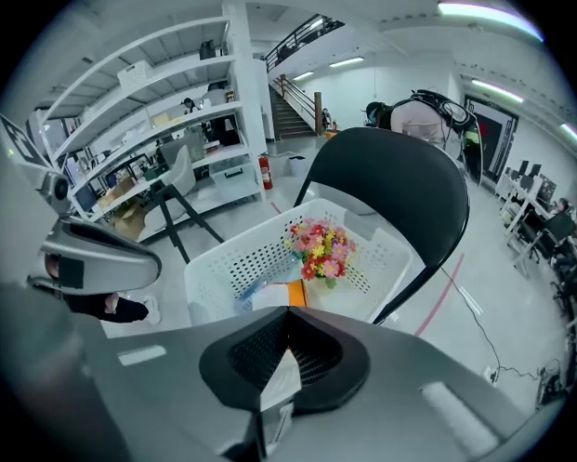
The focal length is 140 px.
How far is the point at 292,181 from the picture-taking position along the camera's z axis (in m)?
1.929

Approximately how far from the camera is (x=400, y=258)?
0.705 feet

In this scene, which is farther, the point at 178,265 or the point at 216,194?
the point at 216,194

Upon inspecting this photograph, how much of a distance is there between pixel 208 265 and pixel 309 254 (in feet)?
0.682

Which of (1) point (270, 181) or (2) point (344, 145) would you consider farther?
(1) point (270, 181)

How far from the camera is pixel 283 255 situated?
1.241ft

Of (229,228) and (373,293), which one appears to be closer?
(373,293)

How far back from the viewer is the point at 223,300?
293 mm

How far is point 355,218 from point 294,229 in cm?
14.3

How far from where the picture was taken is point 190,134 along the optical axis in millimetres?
908

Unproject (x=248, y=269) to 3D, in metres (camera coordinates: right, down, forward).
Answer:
(-0.097, 0.092, 0.325)

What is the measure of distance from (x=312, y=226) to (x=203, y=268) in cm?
25.9

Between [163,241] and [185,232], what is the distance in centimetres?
32.5

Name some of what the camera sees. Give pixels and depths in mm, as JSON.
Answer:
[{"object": "white perforated basket", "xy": [224, 264], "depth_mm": 278}]

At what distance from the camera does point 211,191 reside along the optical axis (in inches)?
61.69

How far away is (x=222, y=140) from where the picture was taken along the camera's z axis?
1581 millimetres

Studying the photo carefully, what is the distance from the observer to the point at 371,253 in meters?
0.277

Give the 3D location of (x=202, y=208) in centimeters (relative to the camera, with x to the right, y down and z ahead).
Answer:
(-92.7, -24.6, 136.9)
